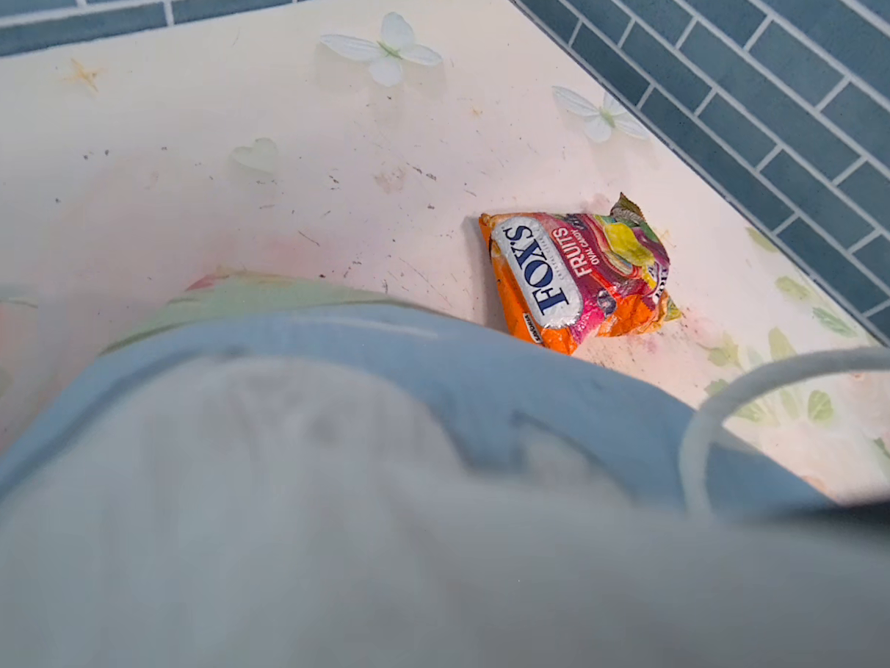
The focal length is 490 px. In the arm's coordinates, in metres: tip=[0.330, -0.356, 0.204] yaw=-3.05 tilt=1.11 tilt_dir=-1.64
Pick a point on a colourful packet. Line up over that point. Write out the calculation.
Colourful packet: at (580, 267)
Going straight down, the gripper lands at: (349, 615)
Gap right in the picture: about 0.127 m
Gap up in the picture: about 0.188 m
Picture right, in the arm's axes = (cos(yaw), sin(yaw)) = (cos(-3.05), sin(-3.05)) = (-0.996, -0.091)
Picture up, in the arm's axes = (-sin(yaw), cos(yaw)) = (0.091, -0.996)
Move = gap right * picture right + gap up * picture up = 0.127 * (-0.996, -0.091) + 0.188 * (0.091, -0.996) = (-0.109, -0.199) m
New position = tip + move = (0.330, -0.356) + (-0.109, -0.199) = (0.221, -0.555) m
Length of the move = sqrt((-0.109)^2 + (-0.199)^2) = 0.227 m
Lined up already (within 0.02 m)? 0.227 >= 0.02, so no
